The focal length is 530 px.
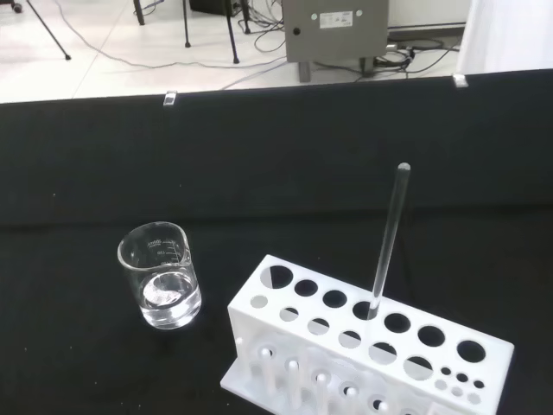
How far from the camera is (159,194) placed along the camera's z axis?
0.737m

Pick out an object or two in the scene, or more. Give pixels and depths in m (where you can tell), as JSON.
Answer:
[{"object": "rack", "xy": [371, 342], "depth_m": 0.430}, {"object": "beaker", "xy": [161, 277]}, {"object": "rod", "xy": [387, 244], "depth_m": 0.391}]

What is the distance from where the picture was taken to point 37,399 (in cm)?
51.4

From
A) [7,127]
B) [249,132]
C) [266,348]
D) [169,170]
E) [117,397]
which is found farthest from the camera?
[7,127]

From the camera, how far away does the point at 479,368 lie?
1.332ft

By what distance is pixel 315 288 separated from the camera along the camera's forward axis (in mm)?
497

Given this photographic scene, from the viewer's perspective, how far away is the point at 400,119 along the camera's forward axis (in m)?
0.834

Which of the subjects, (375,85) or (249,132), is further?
(375,85)

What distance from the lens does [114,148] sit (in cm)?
83.3

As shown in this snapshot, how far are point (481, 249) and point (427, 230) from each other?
0.065 meters

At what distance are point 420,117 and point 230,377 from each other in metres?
0.521

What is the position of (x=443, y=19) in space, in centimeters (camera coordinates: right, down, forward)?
(83.5, -96.1, 270.3)

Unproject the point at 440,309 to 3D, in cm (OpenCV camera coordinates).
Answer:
(16.9, 10.6, 55.8)

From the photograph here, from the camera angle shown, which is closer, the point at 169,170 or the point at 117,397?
the point at 117,397

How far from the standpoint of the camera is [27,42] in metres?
3.095

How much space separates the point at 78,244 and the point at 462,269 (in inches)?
18.43

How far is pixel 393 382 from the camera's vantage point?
410 mm

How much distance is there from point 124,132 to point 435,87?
523 mm
